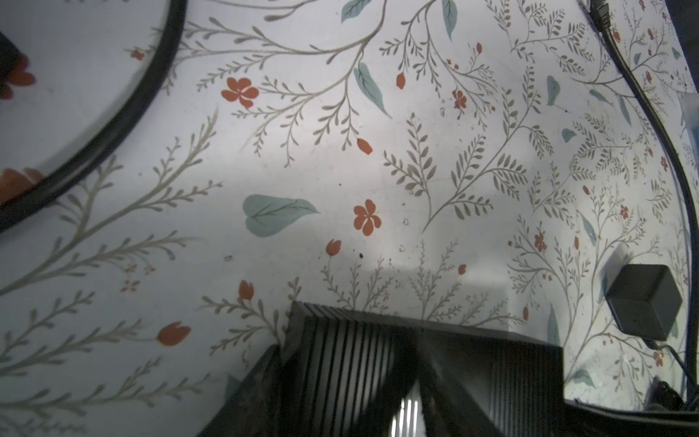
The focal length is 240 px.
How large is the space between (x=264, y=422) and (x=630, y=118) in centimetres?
42.1

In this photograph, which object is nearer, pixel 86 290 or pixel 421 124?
pixel 86 290

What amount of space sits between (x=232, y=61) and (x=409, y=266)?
0.420 feet

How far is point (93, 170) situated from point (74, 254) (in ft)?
0.090

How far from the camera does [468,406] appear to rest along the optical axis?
6.4cm

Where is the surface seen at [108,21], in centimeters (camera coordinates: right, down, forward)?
(-9.5, -7.2, 9.6)

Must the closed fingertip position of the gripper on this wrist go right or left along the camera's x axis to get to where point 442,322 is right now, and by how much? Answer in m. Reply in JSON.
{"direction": "right", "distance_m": 0.052}

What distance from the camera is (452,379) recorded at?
0.074 metres

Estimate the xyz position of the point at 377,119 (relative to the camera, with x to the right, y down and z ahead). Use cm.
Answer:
(1.5, -5.2, 13.9)

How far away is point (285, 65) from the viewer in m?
0.122

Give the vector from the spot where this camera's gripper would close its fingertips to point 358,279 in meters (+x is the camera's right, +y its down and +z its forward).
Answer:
(0.005, -0.022, 0.028)

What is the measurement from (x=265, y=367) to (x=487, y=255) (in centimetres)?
14.3

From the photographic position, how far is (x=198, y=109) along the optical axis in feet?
0.342

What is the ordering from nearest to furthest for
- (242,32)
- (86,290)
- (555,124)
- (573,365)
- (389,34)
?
(86,290) < (242,32) < (389,34) < (573,365) < (555,124)

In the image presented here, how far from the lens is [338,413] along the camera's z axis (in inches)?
3.32

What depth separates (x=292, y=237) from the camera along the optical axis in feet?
0.369

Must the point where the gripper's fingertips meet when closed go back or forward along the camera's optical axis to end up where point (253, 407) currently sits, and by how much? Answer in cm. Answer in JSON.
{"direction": "back", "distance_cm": 2.8}

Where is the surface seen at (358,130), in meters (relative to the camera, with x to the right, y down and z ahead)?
(0.004, -0.045, 0.133)

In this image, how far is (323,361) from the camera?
85 mm

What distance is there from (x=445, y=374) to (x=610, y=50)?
0.386 m

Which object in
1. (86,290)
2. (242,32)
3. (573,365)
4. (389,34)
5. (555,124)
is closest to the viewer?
(86,290)

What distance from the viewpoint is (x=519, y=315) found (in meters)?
0.163

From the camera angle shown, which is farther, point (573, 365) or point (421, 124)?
point (573, 365)

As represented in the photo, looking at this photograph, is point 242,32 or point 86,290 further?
point 242,32

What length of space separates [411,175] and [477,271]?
70 mm

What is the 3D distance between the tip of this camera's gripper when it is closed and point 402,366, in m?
0.021

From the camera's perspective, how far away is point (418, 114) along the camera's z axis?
152 mm
